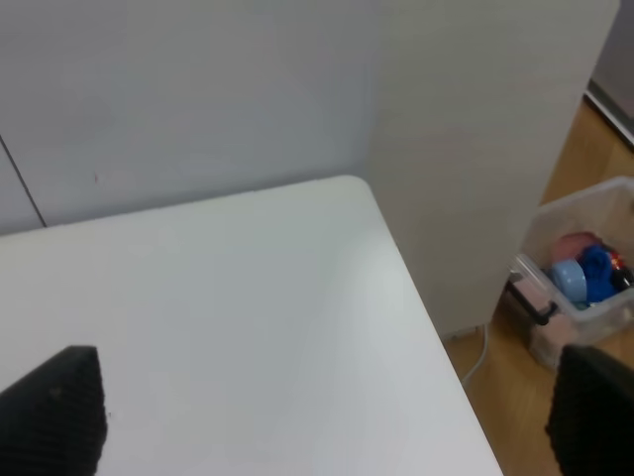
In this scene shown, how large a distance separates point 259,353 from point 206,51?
11.97 inches

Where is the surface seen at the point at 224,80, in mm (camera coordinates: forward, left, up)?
(635, 99, 166)

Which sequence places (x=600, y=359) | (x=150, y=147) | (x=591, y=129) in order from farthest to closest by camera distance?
(x=591, y=129)
(x=150, y=147)
(x=600, y=359)

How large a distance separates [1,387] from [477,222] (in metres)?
0.78

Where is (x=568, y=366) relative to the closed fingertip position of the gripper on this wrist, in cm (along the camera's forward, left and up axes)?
(-0.5, -4.5, 0.6)

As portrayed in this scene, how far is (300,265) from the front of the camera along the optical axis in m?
0.68

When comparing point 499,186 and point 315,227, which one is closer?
point 315,227

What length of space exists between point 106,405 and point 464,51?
1.820ft

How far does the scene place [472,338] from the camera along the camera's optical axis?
5.501ft

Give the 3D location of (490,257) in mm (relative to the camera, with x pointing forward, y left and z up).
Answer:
(1191, -338, -36)

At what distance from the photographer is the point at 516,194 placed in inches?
40.97

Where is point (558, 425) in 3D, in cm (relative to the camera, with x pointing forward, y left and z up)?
(12.0, -4.7, -3.7)

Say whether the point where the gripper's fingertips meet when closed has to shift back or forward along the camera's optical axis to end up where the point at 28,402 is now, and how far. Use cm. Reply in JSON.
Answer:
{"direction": "back", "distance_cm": 2.7}

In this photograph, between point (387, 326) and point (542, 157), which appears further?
point (542, 157)

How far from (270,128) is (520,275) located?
3.369ft

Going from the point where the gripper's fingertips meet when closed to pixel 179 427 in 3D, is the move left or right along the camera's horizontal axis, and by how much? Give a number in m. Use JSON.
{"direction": "left", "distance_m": 0.127}

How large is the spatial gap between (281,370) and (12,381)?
252mm

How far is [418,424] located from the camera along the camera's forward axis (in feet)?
1.80

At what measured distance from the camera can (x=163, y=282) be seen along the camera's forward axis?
26.10 inches

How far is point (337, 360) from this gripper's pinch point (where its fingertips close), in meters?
0.48

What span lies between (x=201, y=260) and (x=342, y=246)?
0.534ft

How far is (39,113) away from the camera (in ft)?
1.96

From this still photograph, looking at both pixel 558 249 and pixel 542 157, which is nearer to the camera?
pixel 542 157

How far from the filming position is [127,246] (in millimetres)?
701

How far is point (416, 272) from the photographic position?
1.12 m

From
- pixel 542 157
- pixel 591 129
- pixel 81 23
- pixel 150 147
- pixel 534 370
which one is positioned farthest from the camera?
pixel 591 129

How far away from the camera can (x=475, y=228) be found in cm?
108.3
